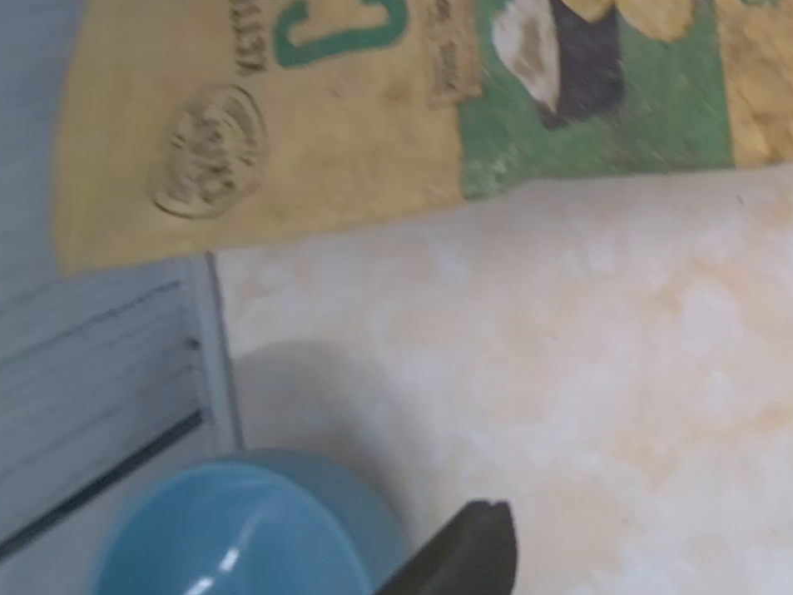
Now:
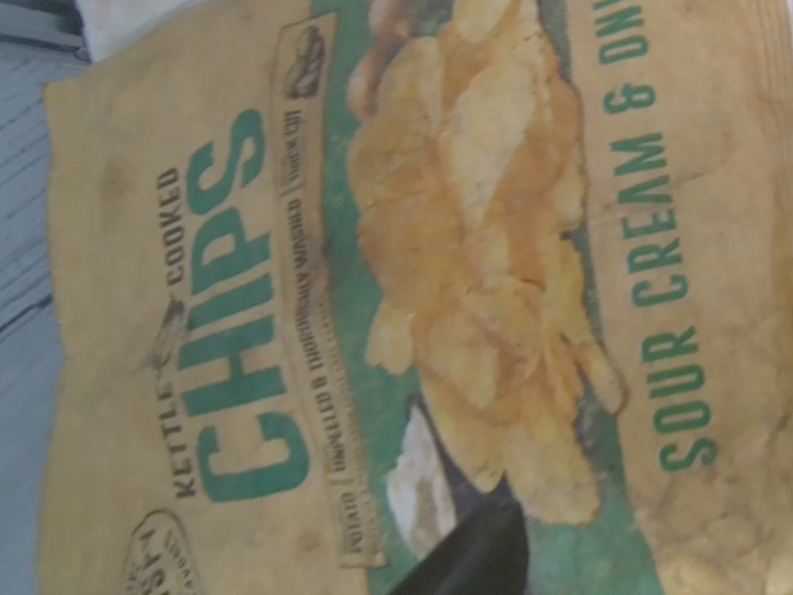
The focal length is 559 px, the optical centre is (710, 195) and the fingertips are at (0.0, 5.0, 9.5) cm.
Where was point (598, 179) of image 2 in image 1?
out of view
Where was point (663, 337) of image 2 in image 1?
out of view
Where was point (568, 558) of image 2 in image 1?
[656, 68]
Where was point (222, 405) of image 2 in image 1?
out of view
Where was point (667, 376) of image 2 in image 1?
out of view
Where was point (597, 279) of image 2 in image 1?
out of view
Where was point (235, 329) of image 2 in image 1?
out of view
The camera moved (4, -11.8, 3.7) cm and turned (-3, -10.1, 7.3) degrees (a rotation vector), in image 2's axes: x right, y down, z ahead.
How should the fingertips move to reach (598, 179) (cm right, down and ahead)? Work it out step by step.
Same point in image 1: out of view, so can't triangulate
Depth by eye ≈ 13.4 cm
Right of the camera = (x - centre x) * depth / focal length = (598 - 710) * 13.4 / 559 = -2.7 cm
Down from the camera = (y - centre y) * depth / focal length = (179 - 195) * 13.4 / 559 = -0.4 cm
Offset = (right, down, depth) - fingertips = (-2.7, -0.4, 13.4) - (0.0, 5.0, 9.5) = (-2.7, -5.4, 3.9) cm
Would the fingertips close on that exact spot? no
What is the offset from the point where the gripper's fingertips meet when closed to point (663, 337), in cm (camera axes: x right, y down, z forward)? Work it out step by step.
Same point in image 1: out of view, so can't triangulate
Depth by eye ≈ 12.6 cm
Right of the camera ≈ -1.1 cm
Down from the camera ≈ 3.0 cm
Offset = (right, down, depth) - fingertips = (-1.1, 3.0, 12.6) - (0.0, 5.0, 9.5) = (-1.1, -2.0, 3.1) cm
Would the fingertips close on that exact spot? no
